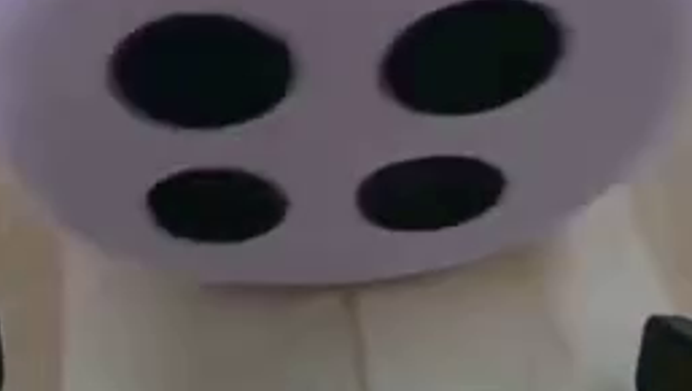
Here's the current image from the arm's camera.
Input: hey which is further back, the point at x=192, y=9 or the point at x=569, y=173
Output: I think the point at x=569, y=173.
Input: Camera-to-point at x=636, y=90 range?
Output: Roughly 10 centimeters.
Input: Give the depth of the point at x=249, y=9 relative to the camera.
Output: 8 centimeters or so.
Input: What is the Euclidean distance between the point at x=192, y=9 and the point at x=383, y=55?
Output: Somewhere around 2 centimeters.
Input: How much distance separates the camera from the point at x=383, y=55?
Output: 9 centimeters or so.
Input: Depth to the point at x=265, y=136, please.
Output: 10 centimeters or so.
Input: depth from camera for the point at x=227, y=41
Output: Close to 8 centimeters.
